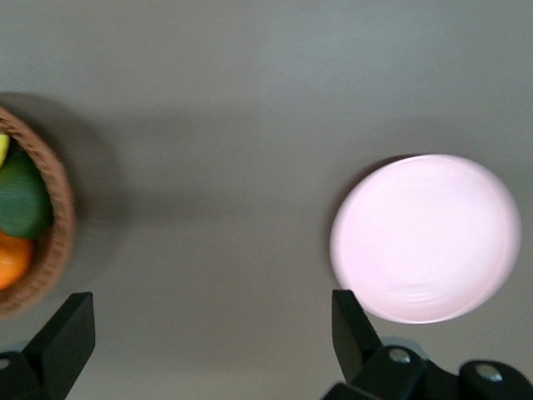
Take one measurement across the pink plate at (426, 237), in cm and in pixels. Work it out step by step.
True size ≈ 19.4 cm
Edges: (425, 156), (425, 322)
Size in the image = 322 - 156 = 166 px
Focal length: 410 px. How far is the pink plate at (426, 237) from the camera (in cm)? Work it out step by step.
Distance from the camera = focal length * true size / size in the image = 410 * 19.4 / 166 = 47.9 cm
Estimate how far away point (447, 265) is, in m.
0.465
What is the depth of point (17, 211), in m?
0.400
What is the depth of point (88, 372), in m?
0.512
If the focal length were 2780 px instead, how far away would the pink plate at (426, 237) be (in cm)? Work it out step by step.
Distance from the camera = focal length * true size / size in the image = 2780 * 19.4 / 166 = 324.9 cm
